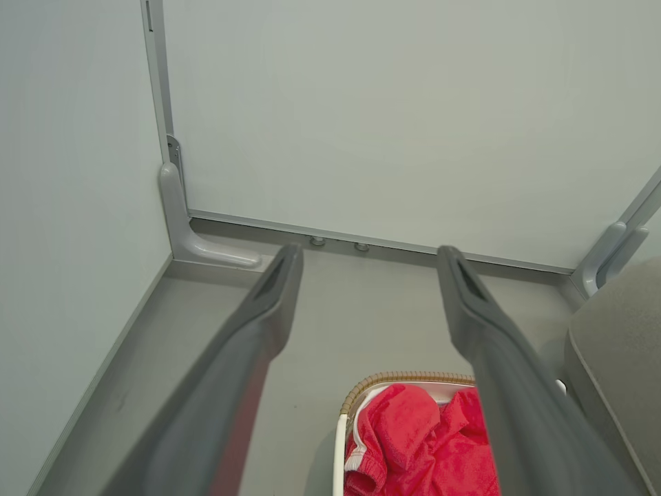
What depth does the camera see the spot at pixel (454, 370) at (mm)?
630
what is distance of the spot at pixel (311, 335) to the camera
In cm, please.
64.7
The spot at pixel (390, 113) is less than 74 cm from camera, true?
yes
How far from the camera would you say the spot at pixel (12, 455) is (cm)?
32.6
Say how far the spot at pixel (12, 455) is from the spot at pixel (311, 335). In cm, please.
41.9
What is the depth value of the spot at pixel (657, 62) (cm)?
49.8
